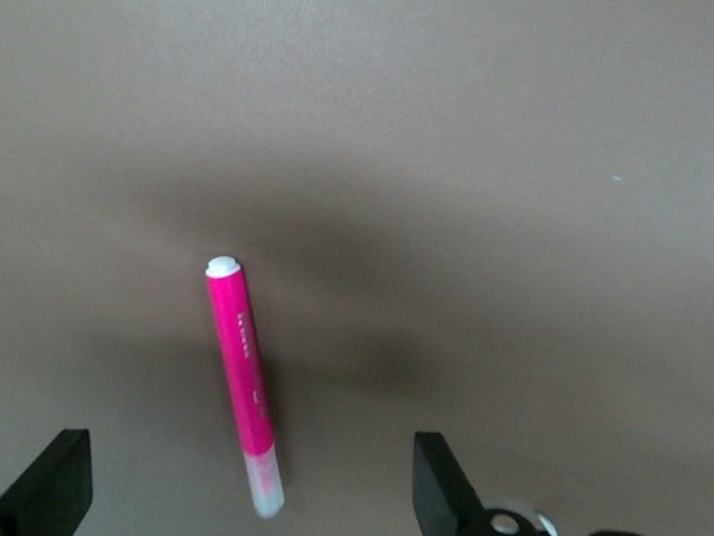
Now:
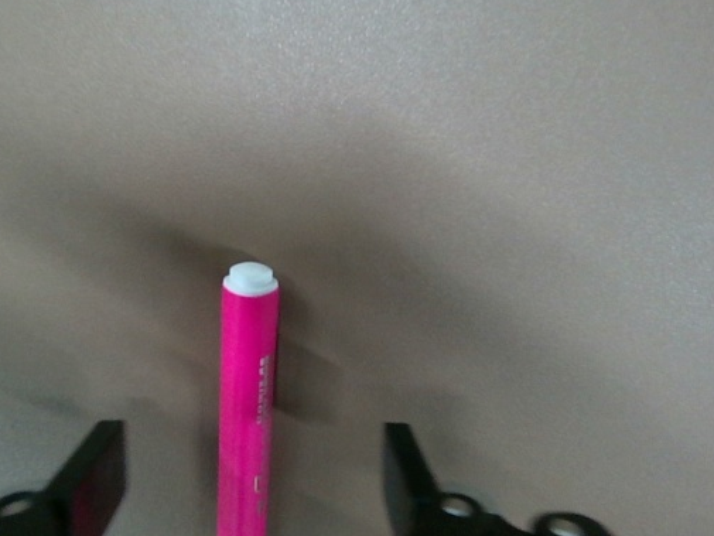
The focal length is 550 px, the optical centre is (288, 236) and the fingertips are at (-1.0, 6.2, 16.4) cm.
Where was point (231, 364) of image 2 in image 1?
[220, 319]
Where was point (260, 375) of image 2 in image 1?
[240, 325]
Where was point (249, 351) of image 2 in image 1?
[230, 311]
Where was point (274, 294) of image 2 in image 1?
[239, 274]
